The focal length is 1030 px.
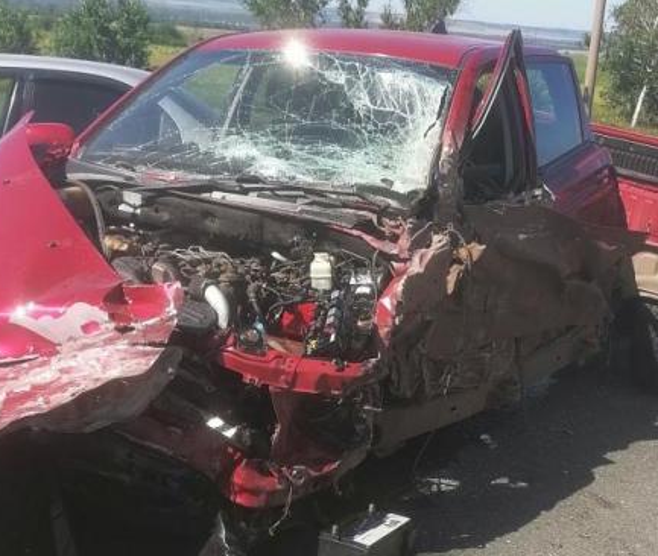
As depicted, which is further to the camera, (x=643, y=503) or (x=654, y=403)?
(x=654, y=403)

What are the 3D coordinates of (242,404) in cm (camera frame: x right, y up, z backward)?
(-30, -45, -366)

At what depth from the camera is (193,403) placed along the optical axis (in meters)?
3.57

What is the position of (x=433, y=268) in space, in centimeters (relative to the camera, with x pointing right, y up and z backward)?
(38, 4, -376)

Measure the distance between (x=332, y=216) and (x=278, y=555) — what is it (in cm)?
133

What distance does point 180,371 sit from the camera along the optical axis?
3.50 meters

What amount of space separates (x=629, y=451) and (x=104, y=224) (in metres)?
3.07

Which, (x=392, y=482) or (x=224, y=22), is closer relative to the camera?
(x=392, y=482)

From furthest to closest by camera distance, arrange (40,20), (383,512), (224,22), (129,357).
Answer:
(224,22) → (40,20) → (383,512) → (129,357)

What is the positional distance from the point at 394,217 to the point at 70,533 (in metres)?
1.66

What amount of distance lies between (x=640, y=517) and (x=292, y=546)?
1.67 m

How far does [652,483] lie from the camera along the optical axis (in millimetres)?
5080

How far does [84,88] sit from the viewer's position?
7.23m

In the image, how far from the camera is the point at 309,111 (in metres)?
4.77

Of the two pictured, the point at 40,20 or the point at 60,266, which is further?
the point at 40,20

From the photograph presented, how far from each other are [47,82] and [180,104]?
236 cm

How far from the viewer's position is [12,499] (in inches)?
163

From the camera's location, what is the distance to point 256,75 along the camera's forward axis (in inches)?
201

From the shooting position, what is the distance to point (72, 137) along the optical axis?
16.6ft

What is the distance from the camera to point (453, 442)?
5.29m

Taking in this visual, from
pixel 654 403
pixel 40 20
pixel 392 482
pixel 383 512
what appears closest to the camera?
pixel 383 512

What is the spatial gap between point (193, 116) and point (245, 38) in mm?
672

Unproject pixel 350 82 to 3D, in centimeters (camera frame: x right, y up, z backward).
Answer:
(10, 91, -479)
